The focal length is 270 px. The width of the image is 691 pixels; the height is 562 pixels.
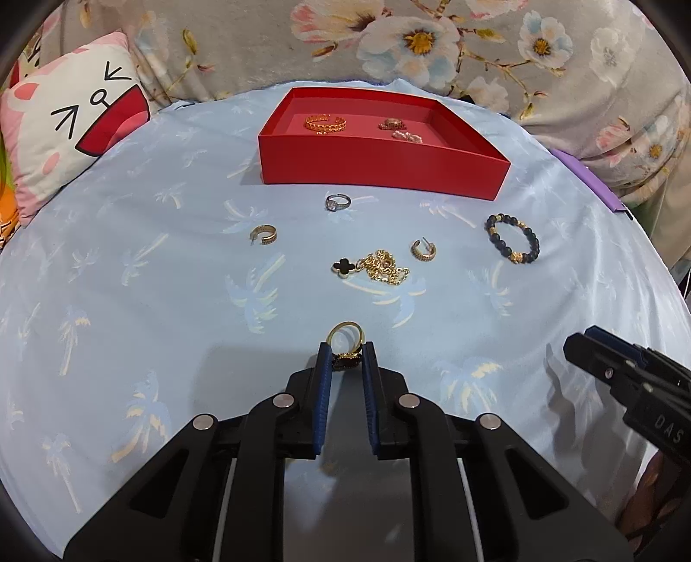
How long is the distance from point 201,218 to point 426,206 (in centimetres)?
19.3

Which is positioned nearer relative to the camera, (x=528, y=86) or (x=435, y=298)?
(x=435, y=298)

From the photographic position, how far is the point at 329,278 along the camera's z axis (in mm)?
161

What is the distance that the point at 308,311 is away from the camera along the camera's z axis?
14.5 centimetres

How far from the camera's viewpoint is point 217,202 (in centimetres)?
20.5

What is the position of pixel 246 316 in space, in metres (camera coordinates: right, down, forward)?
(-0.055, 0.020, 0.139)

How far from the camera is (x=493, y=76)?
411mm

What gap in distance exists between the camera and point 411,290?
6.32 inches

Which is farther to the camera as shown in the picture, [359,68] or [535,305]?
[359,68]

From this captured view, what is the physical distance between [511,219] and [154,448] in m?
0.327

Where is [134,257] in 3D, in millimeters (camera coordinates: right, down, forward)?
(-164, -18, 158)

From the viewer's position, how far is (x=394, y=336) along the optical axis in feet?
0.456

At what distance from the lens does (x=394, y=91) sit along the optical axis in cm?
43.7

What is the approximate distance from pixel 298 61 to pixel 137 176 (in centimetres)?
40.2

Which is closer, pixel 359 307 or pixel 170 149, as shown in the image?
pixel 359 307

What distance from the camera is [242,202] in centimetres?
20.6

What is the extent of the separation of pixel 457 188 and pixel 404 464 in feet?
0.783

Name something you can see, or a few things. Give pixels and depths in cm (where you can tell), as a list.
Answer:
- floral blanket (432, 43)
- cat-face pillow (65, 130)
- dark stone (346, 342): 13.5 cm
- dark bead bracelet (513, 244)
- black clover (372, 267): 16.9 cm
- red tray (380, 167): 21.9 cm
